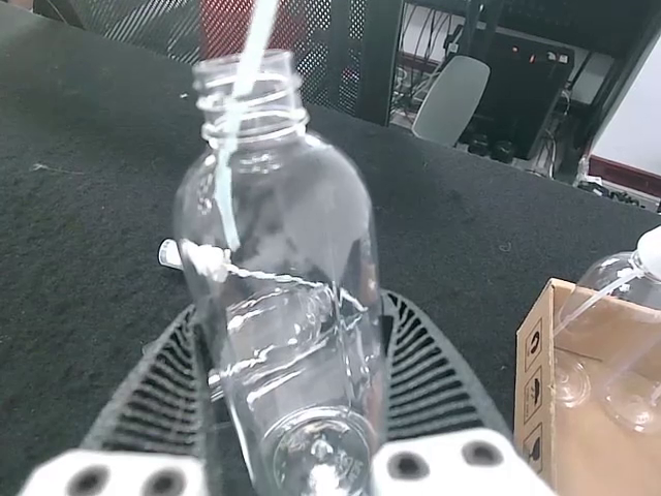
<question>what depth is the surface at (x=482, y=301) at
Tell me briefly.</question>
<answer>Approximately 12.6 inches.</answer>
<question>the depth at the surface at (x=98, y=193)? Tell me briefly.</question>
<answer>Around 13.8 inches.</answer>
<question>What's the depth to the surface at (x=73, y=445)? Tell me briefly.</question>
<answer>The depth is 9.1 inches.</answer>
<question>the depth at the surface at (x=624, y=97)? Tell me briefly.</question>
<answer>It's about 69.3 inches away.</answer>
